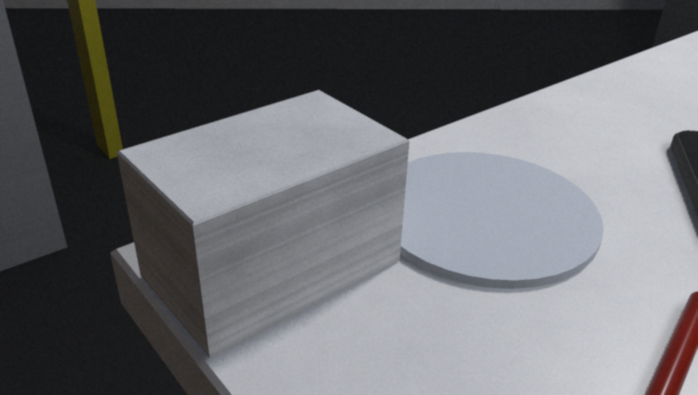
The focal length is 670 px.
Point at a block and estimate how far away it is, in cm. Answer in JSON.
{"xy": [264, 213], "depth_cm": 19.5}
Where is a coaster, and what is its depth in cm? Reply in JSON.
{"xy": [496, 221], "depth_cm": 26.8}
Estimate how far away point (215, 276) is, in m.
0.194
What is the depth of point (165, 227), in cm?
19.9
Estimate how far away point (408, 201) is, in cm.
27.9
